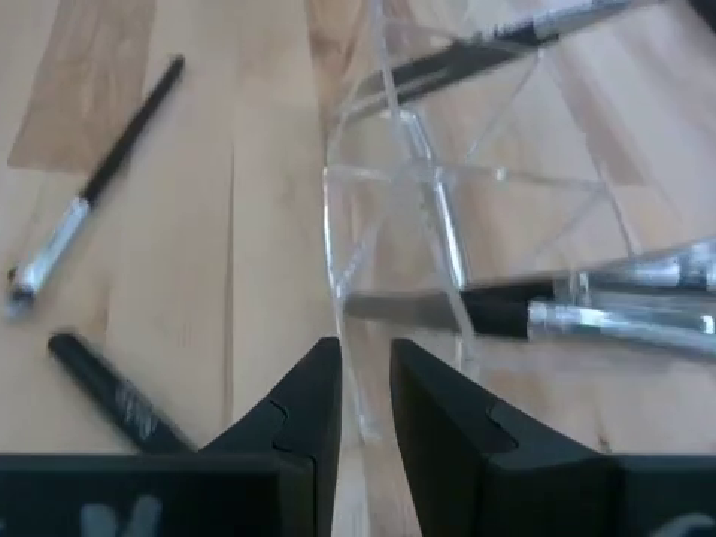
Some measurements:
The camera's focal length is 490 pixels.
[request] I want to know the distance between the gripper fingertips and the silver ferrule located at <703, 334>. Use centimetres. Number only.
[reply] 7.3
